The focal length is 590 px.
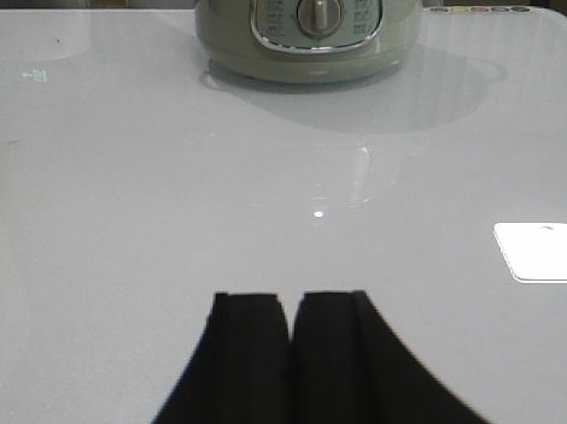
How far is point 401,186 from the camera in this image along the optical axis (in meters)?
0.446

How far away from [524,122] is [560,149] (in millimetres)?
54

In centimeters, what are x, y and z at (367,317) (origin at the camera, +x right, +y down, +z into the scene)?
(1.5, 1.9, 10.8)

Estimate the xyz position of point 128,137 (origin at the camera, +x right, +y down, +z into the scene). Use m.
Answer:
(-0.136, -0.065, 0.519)

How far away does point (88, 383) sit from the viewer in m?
0.306

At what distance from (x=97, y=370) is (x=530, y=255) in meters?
0.267

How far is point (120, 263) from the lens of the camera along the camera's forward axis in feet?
1.250

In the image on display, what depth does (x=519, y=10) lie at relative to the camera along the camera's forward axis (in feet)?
2.700

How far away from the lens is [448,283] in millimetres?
361

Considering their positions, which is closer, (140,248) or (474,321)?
(474,321)

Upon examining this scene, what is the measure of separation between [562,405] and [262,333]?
0.243 meters

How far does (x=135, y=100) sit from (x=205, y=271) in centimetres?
27.8

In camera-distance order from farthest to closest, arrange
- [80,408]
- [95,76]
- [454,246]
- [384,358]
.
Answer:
[95,76]
[454,246]
[80,408]
[384,358]

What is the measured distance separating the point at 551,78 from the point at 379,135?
0.238 m

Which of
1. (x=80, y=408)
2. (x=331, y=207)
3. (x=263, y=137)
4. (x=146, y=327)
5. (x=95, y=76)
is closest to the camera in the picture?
(x=80, y=408)

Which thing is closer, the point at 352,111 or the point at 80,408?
the point at 80,408

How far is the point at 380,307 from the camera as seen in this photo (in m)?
0.345

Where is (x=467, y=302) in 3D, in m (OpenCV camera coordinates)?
(0.106, 0.052, 0.348)

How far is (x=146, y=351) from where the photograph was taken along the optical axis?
322 mm

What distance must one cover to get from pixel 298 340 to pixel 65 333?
0.854 ft

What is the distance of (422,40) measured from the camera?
2.376 feet

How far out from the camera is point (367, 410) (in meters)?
0.088

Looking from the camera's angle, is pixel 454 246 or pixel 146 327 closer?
pixel 146 327
